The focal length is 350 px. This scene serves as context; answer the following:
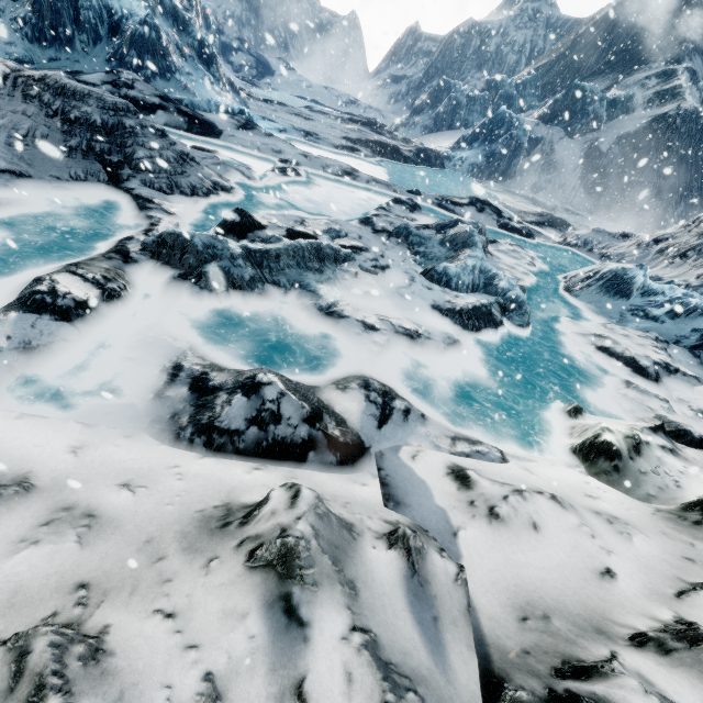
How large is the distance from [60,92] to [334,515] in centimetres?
1163

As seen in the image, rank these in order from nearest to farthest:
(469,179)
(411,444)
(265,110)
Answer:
(411,444) → (265,110) → (469,179)

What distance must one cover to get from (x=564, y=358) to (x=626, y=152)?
38186mm

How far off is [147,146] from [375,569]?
10.5 metres

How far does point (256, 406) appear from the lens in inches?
143

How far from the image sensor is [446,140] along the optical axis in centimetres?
4147

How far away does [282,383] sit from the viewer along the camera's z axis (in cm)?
385

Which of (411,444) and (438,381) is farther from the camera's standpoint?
(438,381)

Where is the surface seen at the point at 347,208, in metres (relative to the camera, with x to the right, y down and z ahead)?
(-0.15, -5.48, 13.43)

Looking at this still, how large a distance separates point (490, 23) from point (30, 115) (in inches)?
4001

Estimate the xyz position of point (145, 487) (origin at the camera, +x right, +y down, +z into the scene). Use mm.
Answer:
(-1679, 1106, 2865)

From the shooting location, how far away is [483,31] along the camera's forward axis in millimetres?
75750

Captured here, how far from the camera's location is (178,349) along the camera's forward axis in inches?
178

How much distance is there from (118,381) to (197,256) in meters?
2.82

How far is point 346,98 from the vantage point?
6272 centimetres

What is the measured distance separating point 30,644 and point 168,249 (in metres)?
5.78

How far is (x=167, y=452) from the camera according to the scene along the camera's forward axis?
11.2 ft

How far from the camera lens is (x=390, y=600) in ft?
7.60

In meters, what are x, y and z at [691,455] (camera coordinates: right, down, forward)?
(5.47, 1.67, 5.65)

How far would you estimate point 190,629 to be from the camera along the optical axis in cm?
180

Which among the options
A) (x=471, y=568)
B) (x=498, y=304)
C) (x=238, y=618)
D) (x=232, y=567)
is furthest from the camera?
(x=498, y=304)

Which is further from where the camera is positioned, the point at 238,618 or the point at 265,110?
the point at 265,110

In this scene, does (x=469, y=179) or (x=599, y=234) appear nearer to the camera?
(x=599, y=234)
